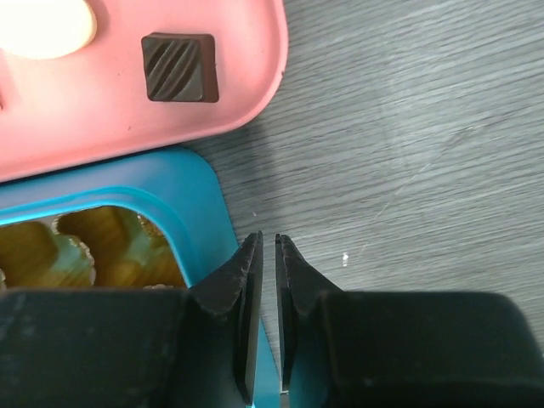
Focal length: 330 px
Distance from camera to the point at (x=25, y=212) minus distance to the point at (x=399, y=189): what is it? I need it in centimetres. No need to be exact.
-5 cm
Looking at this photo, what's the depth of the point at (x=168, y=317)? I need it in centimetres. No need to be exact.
4 cm
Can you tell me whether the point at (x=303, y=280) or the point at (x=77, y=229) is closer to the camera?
The point at (x=303, y=280)
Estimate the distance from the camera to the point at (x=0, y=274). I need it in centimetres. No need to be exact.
15 cm
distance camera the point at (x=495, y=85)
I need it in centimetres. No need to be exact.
14 cm
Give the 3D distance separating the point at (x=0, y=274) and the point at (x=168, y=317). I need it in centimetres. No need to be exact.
17 cm
